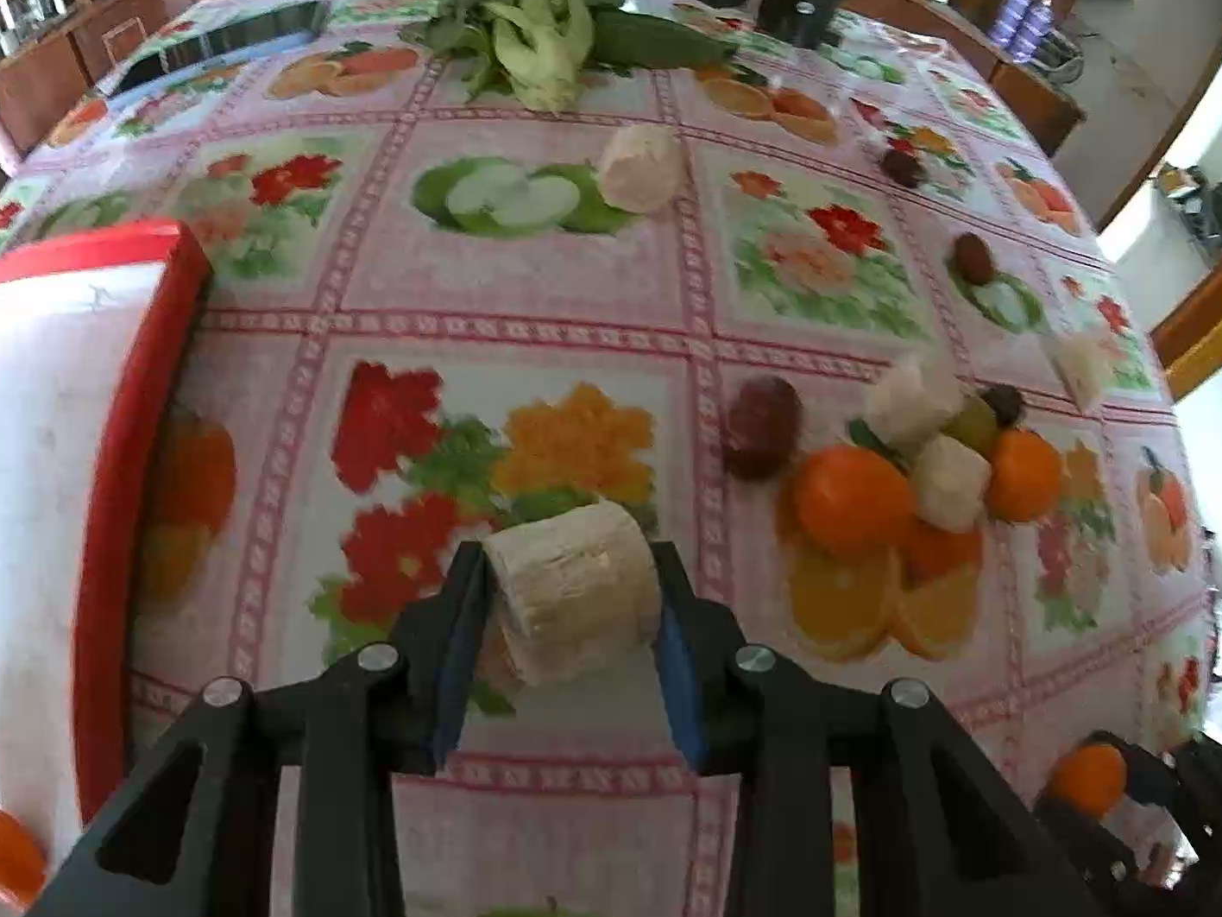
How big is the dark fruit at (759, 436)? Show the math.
Physical span ≈ 2.9 cm
Edge pixels: (752, 480), (771, 376)
Span in the image = √((771 - 752)² + (480 - 376)²) = 106 px
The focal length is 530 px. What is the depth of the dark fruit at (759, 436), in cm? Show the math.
Depth = focal length · physical span / span in the image = 530 · 2.9 / 106 = 14.5 cm
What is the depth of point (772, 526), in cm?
14.0
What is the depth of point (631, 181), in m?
0.173
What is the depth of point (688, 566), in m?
0.133
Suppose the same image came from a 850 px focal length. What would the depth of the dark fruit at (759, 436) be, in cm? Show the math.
Depth = focal length · physical span / span in the image = 850 · 2.9 / 106 = 23.3 cm
